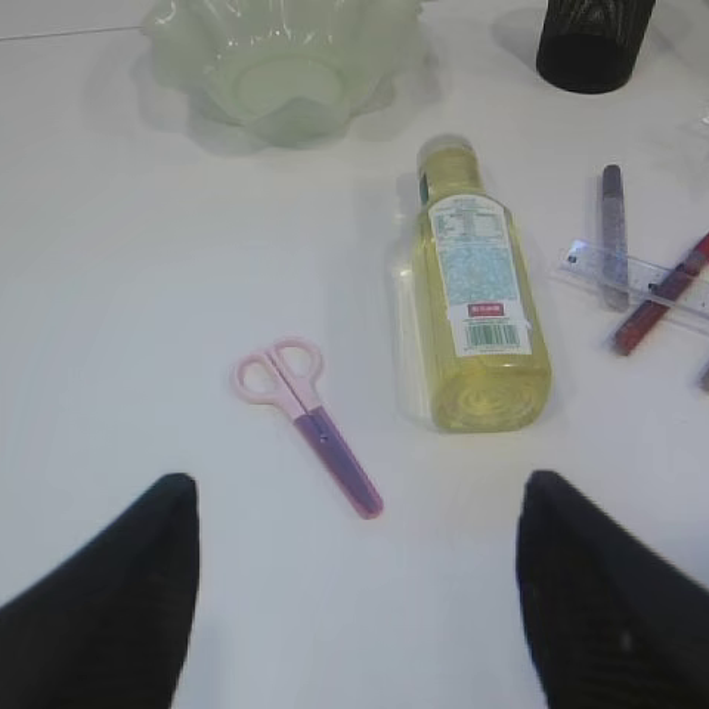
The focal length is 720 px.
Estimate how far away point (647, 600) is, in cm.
8.0
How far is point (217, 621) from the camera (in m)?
0.342
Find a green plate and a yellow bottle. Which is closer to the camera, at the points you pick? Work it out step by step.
Green plate: at (278, 61), depth ~ 63.1 cm
Yellow bottle: at (476, 288), depth ~ 38.5 cm
Depths: 38.5 < 63.1
Closer: yellow bottle
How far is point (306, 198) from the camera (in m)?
0.523
